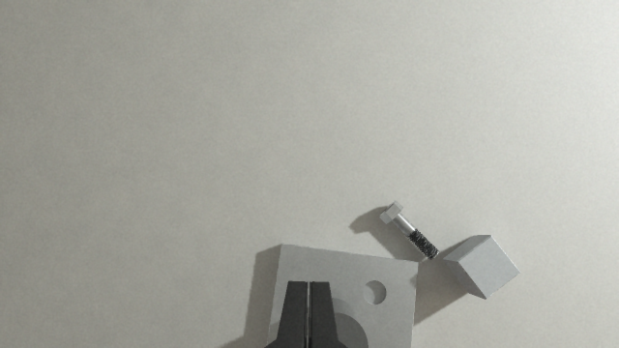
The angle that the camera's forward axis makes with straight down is 10 degrees.
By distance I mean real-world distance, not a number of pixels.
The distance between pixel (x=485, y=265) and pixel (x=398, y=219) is 0.06 m.
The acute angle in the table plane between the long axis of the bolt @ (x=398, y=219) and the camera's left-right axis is 46 degrees.
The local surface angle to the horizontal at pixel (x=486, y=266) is 0 degrees.
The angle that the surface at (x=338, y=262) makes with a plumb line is 90 degrees.
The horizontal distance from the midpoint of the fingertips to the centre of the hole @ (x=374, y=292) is 0.04 m.
